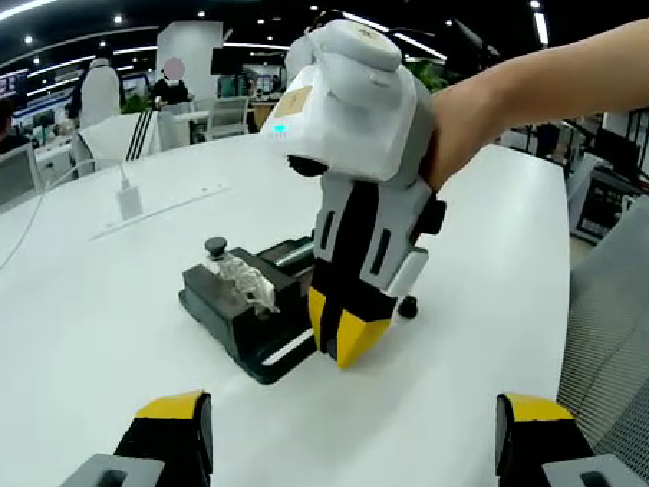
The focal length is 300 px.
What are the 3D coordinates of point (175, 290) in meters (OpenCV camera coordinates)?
(-0.149, 0.044, 0.276)

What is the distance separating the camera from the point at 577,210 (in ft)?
6.601

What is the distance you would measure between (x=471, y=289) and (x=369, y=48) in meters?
0.263

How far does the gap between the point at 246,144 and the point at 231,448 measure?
3.283ft

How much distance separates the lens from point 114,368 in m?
0.184

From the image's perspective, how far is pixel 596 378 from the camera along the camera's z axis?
0.162 meters

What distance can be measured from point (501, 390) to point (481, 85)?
210mm

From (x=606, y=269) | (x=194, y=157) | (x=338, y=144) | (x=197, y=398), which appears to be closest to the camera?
(x=197, y=398)

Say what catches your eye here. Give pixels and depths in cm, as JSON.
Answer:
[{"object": "loose stopper", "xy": [407, 308], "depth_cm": 25.2}, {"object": "vise", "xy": [237, 329], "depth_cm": 18.9}]

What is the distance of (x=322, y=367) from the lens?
204 mm

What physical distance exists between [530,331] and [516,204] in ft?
1.426

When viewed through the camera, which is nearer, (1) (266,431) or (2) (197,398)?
(2) (197,398)

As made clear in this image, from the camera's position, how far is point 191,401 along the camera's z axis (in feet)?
0.303

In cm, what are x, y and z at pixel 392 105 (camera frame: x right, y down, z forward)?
(2.9, -6.2, 12.4)

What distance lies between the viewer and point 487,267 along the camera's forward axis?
33.1cm

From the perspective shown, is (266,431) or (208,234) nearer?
(266,431)

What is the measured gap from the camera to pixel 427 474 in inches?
5.03

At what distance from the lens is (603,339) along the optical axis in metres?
0.187
